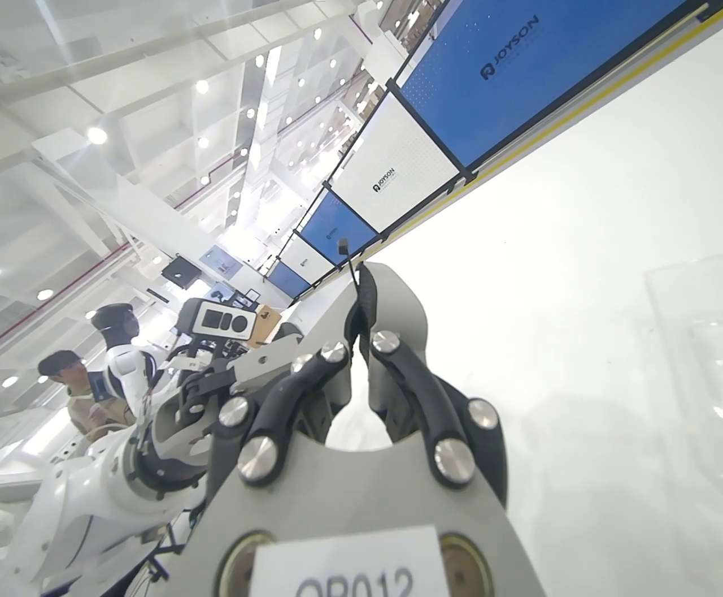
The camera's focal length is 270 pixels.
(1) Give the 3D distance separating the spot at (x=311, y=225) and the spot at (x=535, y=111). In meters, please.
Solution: ~2.75 m.
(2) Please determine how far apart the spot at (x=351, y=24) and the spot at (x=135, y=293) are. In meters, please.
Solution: ~8.94 m.
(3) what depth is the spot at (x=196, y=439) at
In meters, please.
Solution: ~0.20 m.
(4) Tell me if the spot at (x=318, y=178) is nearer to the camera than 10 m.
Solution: Yes.
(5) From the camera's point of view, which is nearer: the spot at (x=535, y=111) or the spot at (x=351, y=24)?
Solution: The spot at (x=535, y=111).
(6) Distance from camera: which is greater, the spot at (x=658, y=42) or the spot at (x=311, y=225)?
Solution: The spot at (x=311, y=225).
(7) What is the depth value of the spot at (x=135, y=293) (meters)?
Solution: ~5.98 m.
